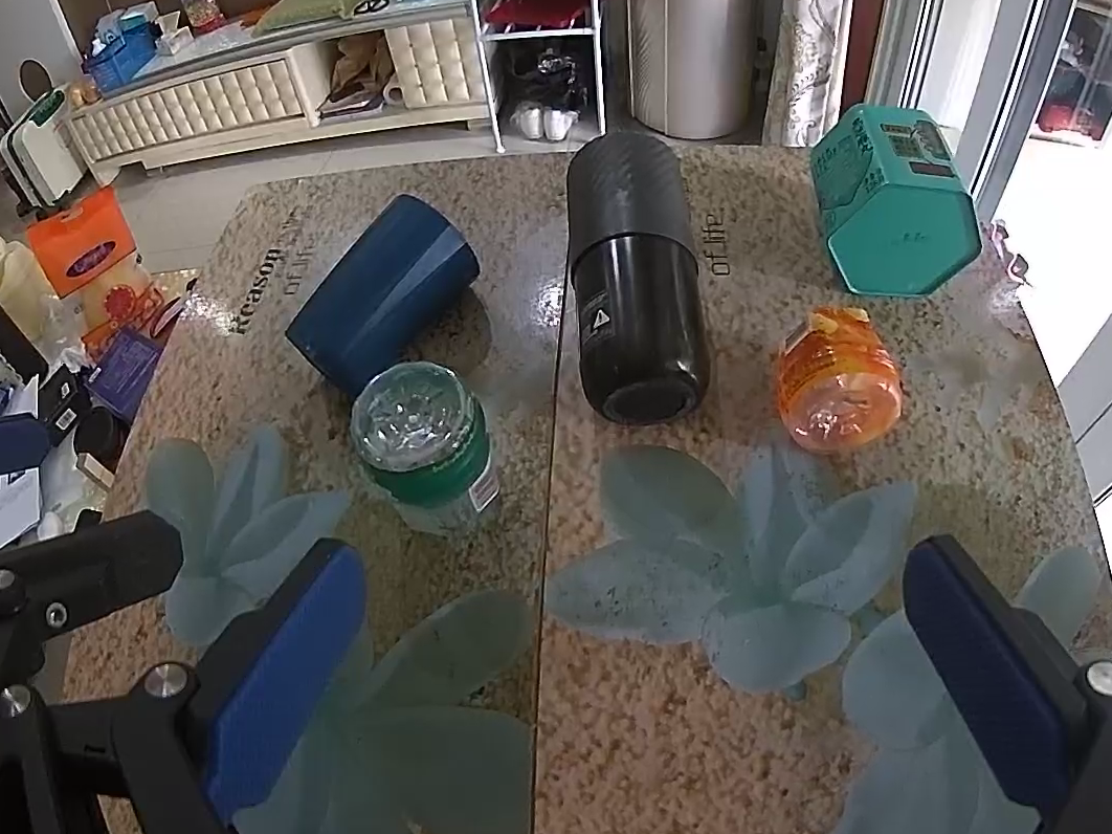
In this wrist-camera shot, is the blue cup to the right or the left of the black flask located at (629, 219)?
Answer: left
Moving the black flask toward the orange bottle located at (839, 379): up or down, as seen in the picture?
Answer: down
Does the orange bottle measure narrower than 1 inch? True or false?
Answer: false
For the orange bottle, the stationary target, which direction must the black flask be moved horizontally in the image?
Answer: right
Considering the gripper fingers open to 1 inch, is the black flask narrow enough to fit between them? True or false?
Answer: false
